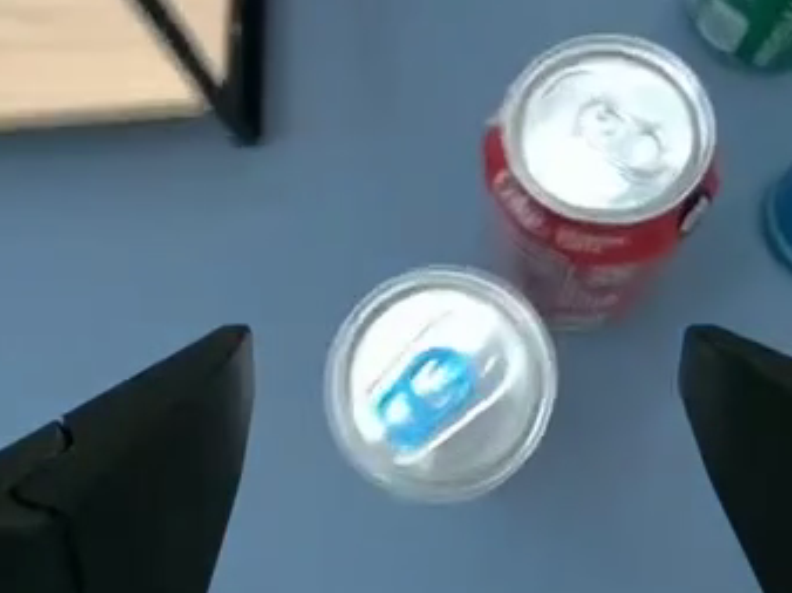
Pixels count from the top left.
In the tool frame, what's the up-or-down component of the offset to the red can at column 603, row 172 from the tool axis (millimeters)? Just the number. Use signs: + is up.
=> 2
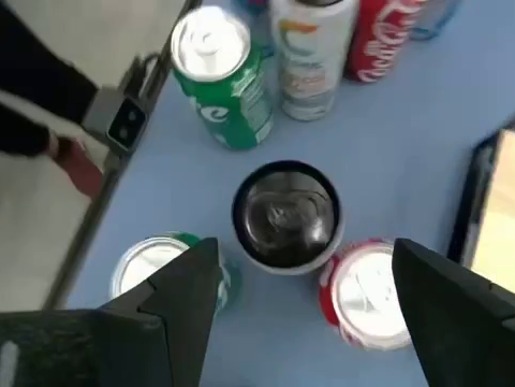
In the tool frame, what's the up-or-down component of the offset to the red cola can at column 386, row 39 from the tool axis (millimeters)? Just the number. Use signs: + is up.
=> 76
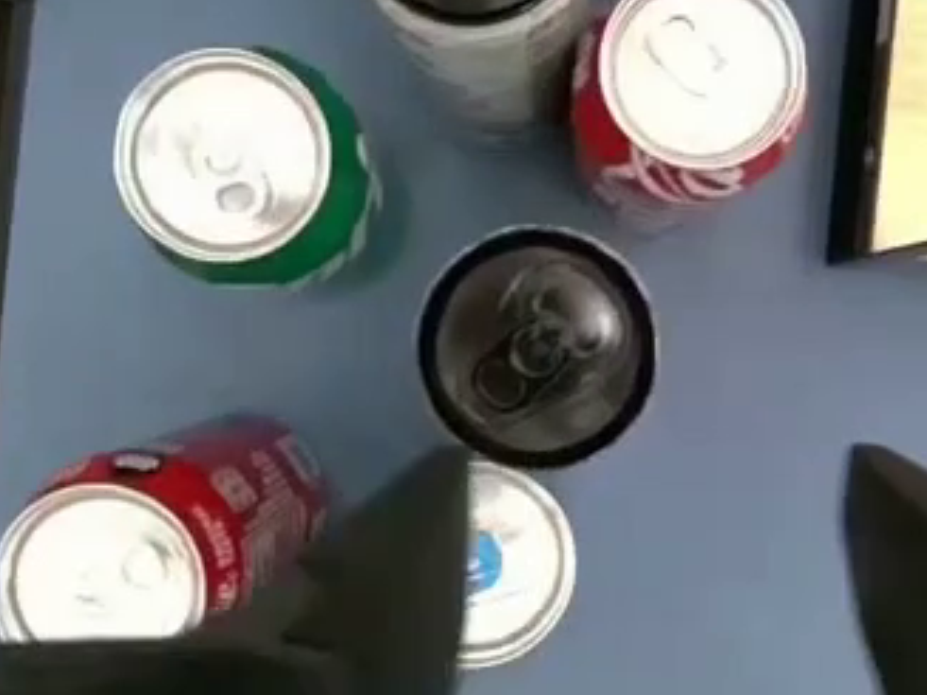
In the tool frame, what's the up-or-down component of the offset to the white-and-blue-topped can at column 508, row 560 from the tool axis (millimeters)? Just the number. Count up as positive.
=> -69
